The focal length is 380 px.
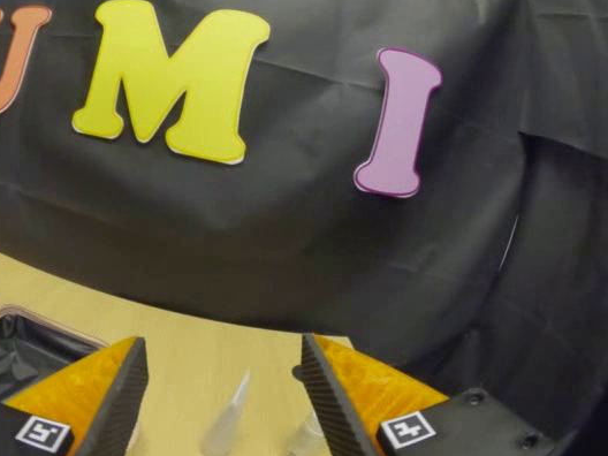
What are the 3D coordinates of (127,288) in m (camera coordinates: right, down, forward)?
(-0.391, 0.168, 0.746)

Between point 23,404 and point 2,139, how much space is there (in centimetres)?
86.1

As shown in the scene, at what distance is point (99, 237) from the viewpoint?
69.4 centimetres

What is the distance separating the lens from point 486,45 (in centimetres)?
68.7

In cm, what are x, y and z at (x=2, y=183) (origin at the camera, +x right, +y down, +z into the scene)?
(-70.9, -9.6, 64.0)

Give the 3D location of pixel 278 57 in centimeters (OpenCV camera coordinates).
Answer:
(-3.8, -36.9, 62.5)

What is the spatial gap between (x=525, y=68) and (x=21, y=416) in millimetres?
1104

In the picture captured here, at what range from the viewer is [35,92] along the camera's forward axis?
582mm

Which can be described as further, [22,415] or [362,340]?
[362,340]

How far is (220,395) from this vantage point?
0.550 m

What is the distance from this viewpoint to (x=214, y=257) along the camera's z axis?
749 mm

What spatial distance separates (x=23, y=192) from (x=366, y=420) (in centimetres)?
88.1

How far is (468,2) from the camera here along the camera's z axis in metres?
0.636

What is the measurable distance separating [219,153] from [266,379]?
502 millimetres

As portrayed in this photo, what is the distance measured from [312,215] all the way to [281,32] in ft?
1.384

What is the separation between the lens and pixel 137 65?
0.587 m

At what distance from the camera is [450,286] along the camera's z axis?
2.912ft

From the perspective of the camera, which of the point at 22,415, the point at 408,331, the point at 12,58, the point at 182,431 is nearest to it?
the point at 22,415

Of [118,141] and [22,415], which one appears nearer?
[22,415]

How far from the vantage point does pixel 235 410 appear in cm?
37.3

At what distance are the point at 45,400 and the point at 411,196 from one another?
772mm

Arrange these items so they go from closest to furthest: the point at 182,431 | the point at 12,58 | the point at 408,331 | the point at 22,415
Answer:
1. the point at 22,415
2. the point at 182,431
3. the point at 12,58
4. the point at 408,331
